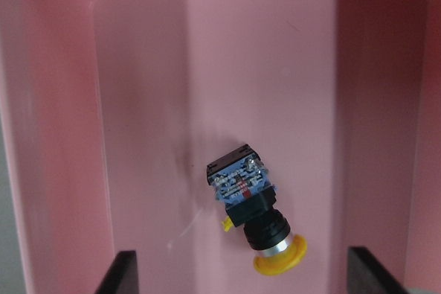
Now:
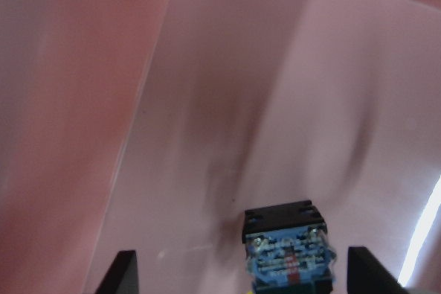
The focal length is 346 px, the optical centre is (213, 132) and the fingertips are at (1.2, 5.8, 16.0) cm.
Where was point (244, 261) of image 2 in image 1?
[214, 196]
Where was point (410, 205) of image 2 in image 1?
[307, 123]
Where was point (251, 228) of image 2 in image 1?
[211, 173]
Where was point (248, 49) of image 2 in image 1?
[162, 63]
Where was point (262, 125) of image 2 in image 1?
[192, 109]
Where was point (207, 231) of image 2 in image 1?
[186, 189]
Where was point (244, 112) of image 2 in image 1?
[176, 105]
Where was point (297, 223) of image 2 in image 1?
[237, 159]
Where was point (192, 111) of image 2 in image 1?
[141, 118]
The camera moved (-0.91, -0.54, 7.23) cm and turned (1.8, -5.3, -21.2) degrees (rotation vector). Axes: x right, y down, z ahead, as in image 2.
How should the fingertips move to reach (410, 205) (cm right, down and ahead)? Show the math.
Same point in image 1: (307, 123)
Lens distortion: small
Corrected for the turn = (307, 123) rotated by (-1.8, 5.3, 21.2) degrees = (337, 175)
Disparity in x = 337 - 410 = -73 px
Pixels from centre = 337 - 213 = 124 px
Depth = (focal length * move right - pixels from centre * move ahead) / disparity = (346 * (-0.91) - 124 * 7.23) / (-73) = (-314.86 - 896.52) / (-73) = -1211.38 / (-73) = 16.6 cm
Right of the camera = (x - centre x) * depth / focal length = (410 - 213) * 16.6 / 346 = 9.5 cm
Down from the camera = (y - centre y) * depth / focal length = (205 - 132) * 16.6 / 346 = 3.5 cm
From the fingertips = (right, down, depth) - fingertips = (9.5, 3.5, 16.6) - (1.2, 5.8, 16.0) = (8.3, -2.3, 0.6) cm
Between the fingers? no
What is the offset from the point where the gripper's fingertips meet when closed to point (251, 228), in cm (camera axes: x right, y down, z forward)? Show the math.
Same point in image 1: (211, 173)
Lens distortion: small
Corrected for the turn = (211, 173) rotated by (-1.8, 5.3, 21.2) degrees = (226, 186)
Disparity in y = 186 - 228 = -42 px
Pixels from centre = 186 - 132 = 54 px
Depth = (focal length * move down - pixels from centre * move ahead) / disparity = (346 * (-0.54) - 54 * 7.23) / (-42) = (-186.84 - 390.42) / (-42) = -577.26 / (-42) = 13.7 cm
Right of the camera = (x - centre x) * depth / focal length = (251 - 213) * 13.7 / 346 = 1.5 cm
Down from the camera = (y - centre y) * depth / focal length = (228 - 132) * 13.7 / 346 = 3.8 cm
From the fingertips = (right, down, depth) - fingertips = (1.5, 3.8, 13.7) - (1.2, 5.8, 16.0) = (0.3, -2.0, -2.3) cm
Between the fingers? no
